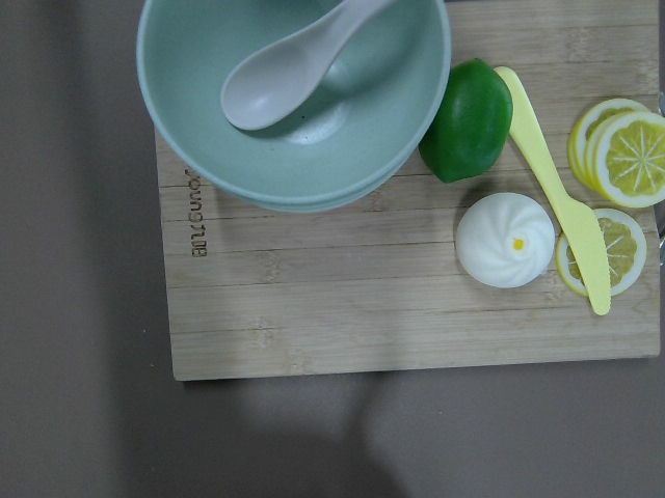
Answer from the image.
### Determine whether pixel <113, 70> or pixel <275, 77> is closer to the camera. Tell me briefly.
The nearer one is pixel <275, 77>.

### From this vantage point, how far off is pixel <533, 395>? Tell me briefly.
Close to 33.2 cm.

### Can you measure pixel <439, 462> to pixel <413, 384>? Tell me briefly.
Around 5.9 cm, point to point.

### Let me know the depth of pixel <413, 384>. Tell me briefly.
About 33.2 cm.

